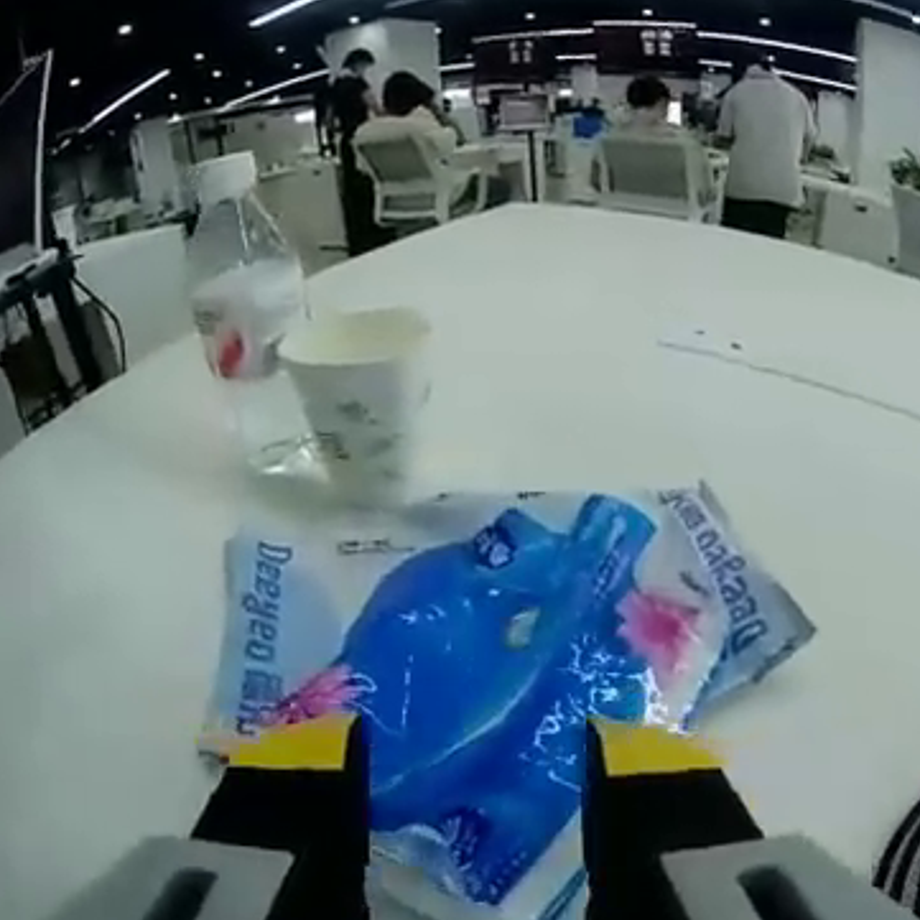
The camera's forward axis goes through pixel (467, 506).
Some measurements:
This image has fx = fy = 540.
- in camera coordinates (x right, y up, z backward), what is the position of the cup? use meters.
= -0.050, 0.051, -0.215
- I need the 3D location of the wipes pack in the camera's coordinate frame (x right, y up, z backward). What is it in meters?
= 0.003, -0.043, -0.167
